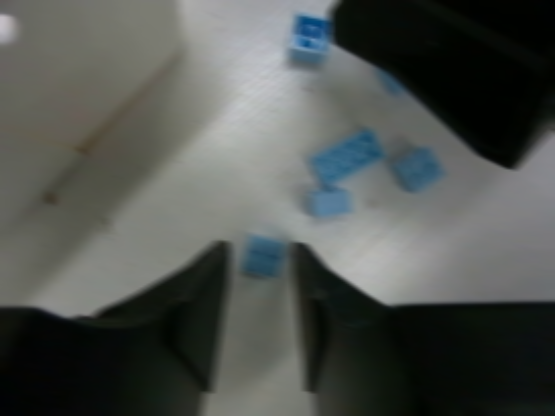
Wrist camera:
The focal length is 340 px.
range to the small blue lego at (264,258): 14.8 cm
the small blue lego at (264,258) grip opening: 1.6 cm
